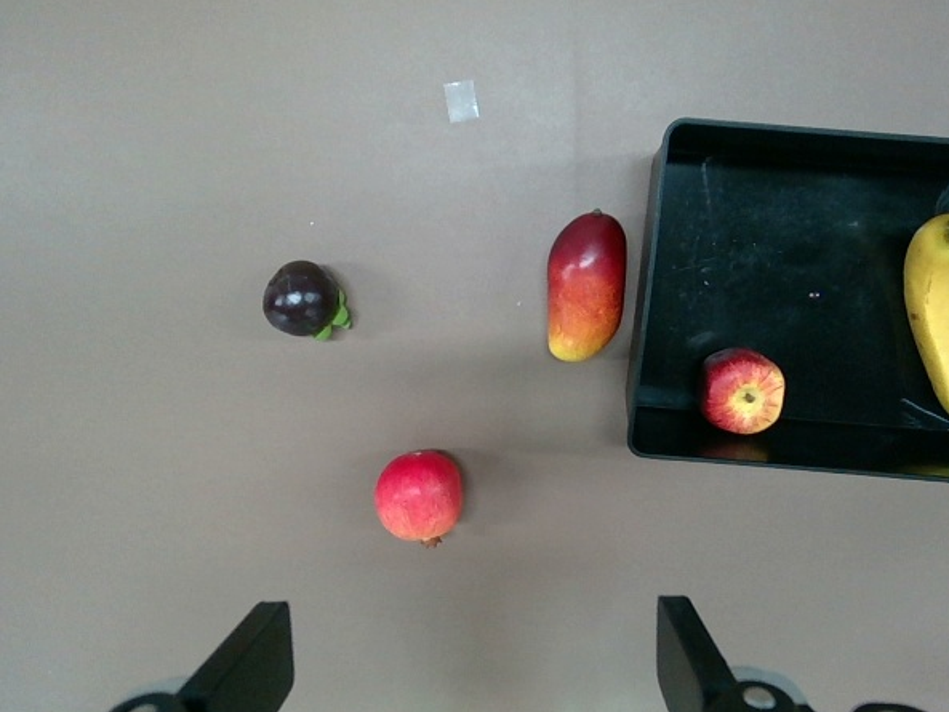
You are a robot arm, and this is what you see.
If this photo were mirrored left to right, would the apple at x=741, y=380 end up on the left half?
yes

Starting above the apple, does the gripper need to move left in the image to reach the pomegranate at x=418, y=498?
yes

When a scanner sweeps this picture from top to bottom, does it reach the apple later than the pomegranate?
no

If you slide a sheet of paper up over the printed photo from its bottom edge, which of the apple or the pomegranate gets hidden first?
the pomegranate

